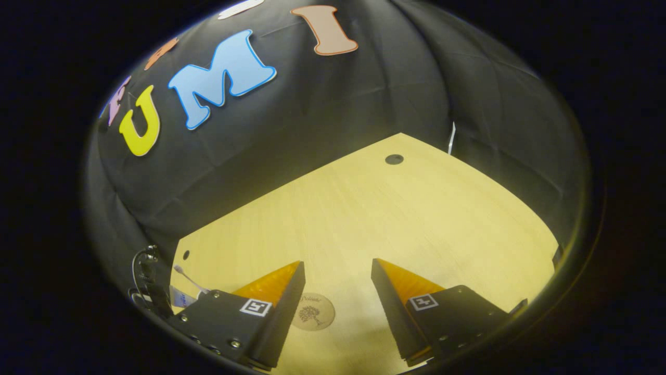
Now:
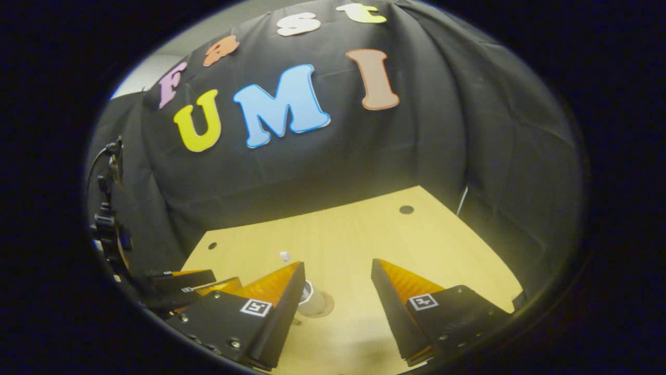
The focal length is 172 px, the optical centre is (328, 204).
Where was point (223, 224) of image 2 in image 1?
[192, 226]
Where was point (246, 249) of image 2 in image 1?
[217, 250]
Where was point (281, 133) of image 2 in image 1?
[221, 102]
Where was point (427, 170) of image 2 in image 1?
[406, 114]
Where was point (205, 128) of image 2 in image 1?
[146, 126]
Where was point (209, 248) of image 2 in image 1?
[184, 258]
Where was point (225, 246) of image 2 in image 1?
[197, 252]
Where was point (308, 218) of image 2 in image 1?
[277, 195]
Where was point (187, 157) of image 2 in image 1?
[137, 164]
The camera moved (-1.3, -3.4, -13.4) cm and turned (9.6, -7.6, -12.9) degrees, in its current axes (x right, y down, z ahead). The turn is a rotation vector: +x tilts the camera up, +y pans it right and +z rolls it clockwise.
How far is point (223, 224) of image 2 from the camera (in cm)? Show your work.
Match in image 1: (192, 226)
Lens distortion: too large to triangulate
Depth by eye ≈ 86.2 cm
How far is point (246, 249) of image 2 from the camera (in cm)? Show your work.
Match in image 1: (217, 250)
Lens distortion: too large to triangulate
Depth by eye ≈ 61.6 cm
